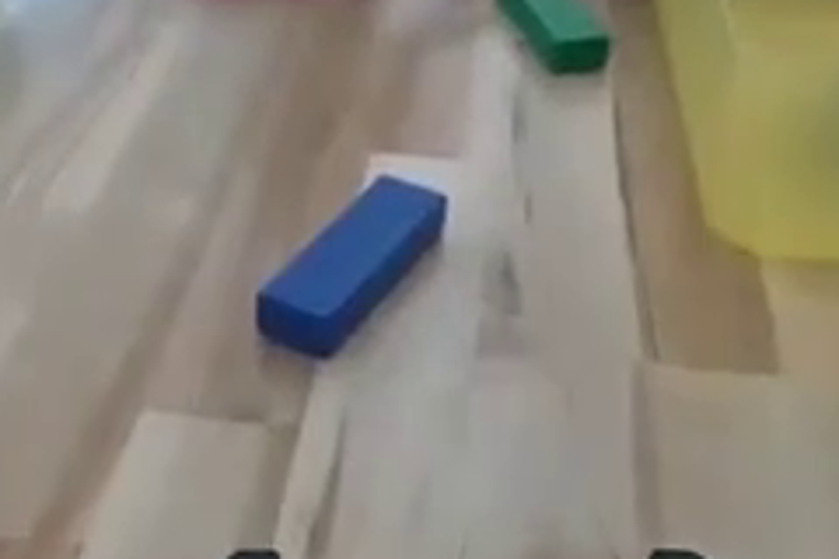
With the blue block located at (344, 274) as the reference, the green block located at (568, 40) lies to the right in the picture.
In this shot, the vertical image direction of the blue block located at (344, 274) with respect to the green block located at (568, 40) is down.
